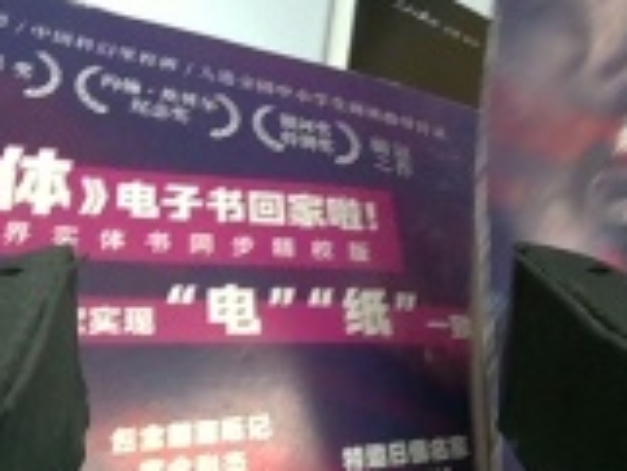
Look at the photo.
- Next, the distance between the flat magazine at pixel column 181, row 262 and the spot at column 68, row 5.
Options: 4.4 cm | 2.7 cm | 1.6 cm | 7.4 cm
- 7.4 cm
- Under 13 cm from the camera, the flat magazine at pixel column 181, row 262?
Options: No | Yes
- No
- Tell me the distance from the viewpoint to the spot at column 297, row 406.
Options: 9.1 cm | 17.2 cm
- 17.2 cm
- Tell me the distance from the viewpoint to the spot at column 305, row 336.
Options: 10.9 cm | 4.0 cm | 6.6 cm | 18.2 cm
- 18.2 cm
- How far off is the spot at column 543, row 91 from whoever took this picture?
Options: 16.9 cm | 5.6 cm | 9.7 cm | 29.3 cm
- 16.9 cm
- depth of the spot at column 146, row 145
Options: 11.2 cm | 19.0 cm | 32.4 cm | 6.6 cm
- 19.0 cm
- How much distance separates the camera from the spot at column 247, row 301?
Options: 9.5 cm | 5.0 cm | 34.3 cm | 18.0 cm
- 18.0 cm
